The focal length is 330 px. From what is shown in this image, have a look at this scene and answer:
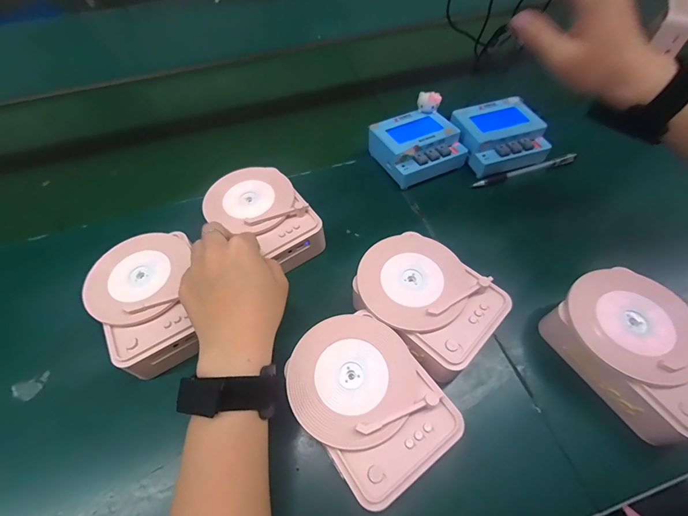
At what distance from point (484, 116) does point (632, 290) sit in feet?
0.908

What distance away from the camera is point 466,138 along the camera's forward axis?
0.437m

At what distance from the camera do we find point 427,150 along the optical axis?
1.410ft

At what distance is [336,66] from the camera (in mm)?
667

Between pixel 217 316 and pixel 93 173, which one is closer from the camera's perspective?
pixel 217 316

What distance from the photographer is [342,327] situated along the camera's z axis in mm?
283

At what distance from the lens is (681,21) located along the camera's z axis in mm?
512

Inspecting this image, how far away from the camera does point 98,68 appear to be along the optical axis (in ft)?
3.141

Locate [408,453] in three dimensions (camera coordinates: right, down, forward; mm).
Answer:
(46, 141, 236)

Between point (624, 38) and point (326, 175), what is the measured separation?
1.068 ft

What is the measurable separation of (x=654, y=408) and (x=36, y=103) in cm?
104.9

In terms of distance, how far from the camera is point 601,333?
275mm

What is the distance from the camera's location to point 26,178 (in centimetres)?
50.8

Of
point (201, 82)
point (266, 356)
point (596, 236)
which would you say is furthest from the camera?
point (201, 82)

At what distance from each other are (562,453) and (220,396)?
0.898 feet

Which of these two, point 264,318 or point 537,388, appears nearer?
point 264,318

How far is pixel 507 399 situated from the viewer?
0.971 feet

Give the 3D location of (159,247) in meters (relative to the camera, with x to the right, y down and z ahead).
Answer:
(-0.192, -0.010, 0.339)

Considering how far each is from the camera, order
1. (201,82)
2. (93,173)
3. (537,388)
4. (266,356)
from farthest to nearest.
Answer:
(201,82), (93,173), (537,388), (266,356)

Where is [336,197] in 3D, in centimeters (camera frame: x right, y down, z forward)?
(-1.0, -8.1, 44.0)

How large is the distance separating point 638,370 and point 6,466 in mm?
1741

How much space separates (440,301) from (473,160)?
239mm

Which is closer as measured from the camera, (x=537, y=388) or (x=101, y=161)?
(x=537, y=388)
